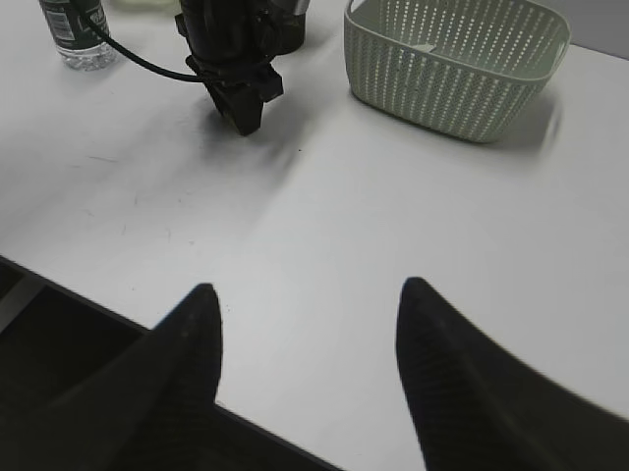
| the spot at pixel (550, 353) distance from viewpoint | 355 millimetres |
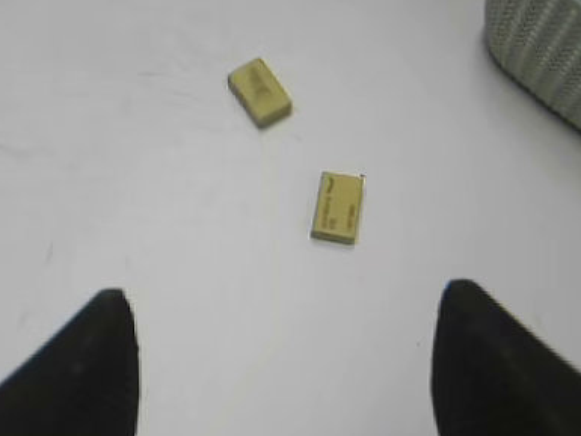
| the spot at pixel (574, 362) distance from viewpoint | 349 millimetres |
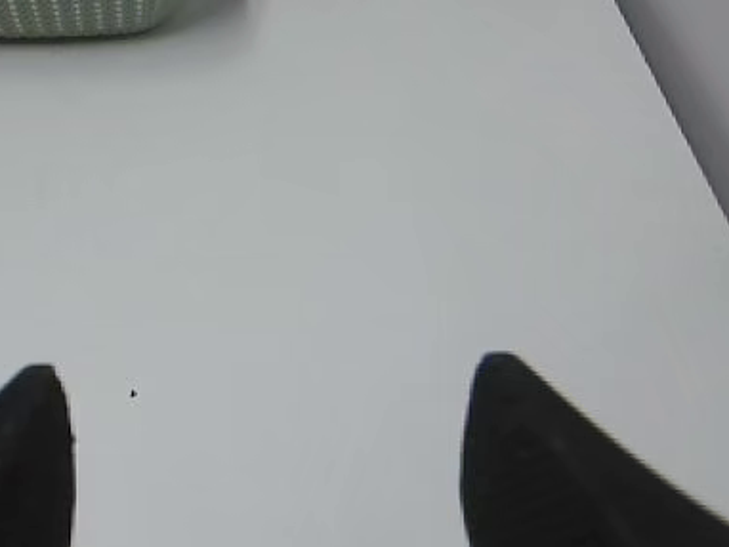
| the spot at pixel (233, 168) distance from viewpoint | 444 millimetres |
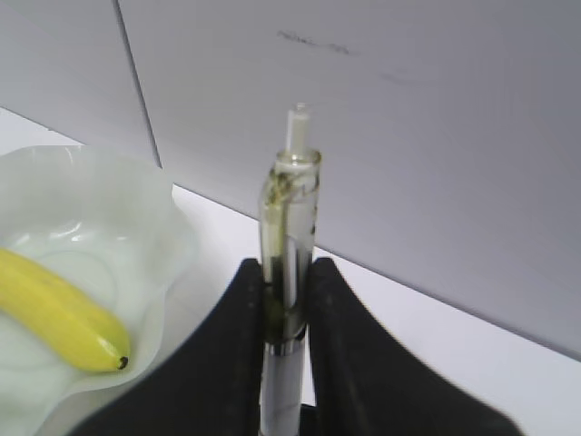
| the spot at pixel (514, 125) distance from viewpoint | 212 millimetres |
